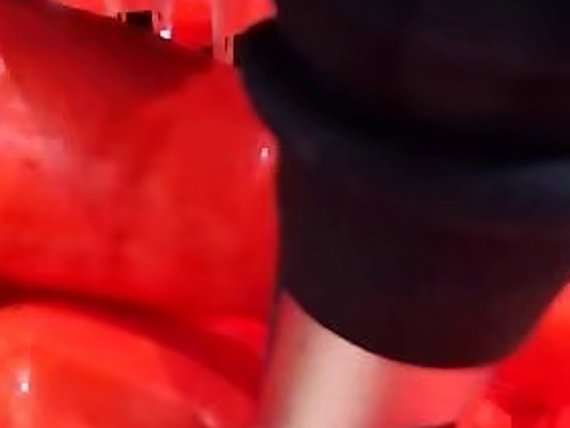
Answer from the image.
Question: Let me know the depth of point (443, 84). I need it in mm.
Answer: about 51 mm

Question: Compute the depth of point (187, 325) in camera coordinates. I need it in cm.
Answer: about 10.6 cm

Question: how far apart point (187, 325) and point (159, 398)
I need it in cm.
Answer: about 1.5 cm

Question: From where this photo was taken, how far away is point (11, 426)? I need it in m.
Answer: about 0.089 m

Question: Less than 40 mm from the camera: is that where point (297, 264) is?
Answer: no

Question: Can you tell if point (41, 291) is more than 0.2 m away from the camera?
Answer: no

